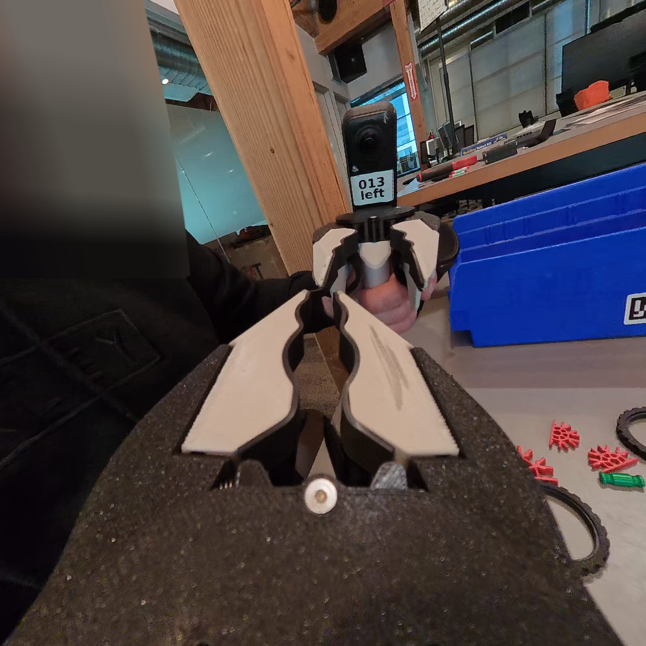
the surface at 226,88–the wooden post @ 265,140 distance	12.7 centimetres
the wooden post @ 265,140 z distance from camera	61.1 centimetres
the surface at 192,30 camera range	55.7 centimetres
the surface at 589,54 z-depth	376.4 centimetres
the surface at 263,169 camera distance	64.7 centimetres
